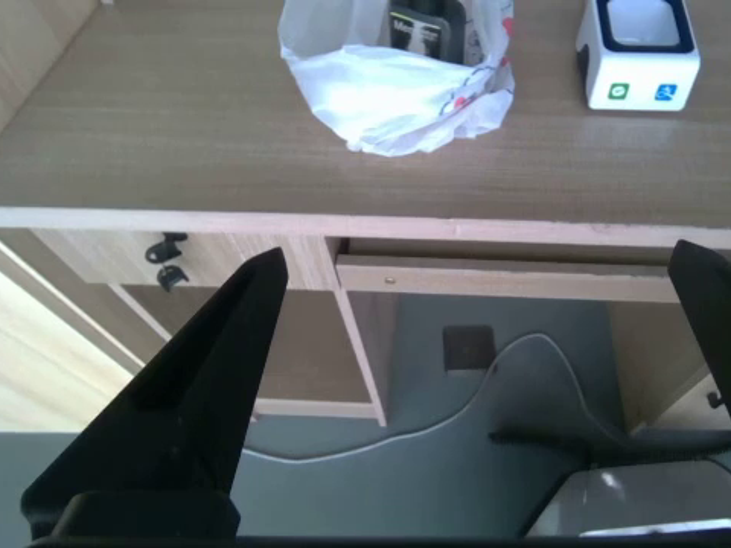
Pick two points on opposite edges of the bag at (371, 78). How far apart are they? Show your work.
True size ~ 20.1 cm
Opposite edges: (296, 78), (512, 78)
Size in the image = 512 - 296 = 216 px
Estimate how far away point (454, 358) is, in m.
1.09
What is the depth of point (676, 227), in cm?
42.3
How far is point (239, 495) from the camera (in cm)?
96.8
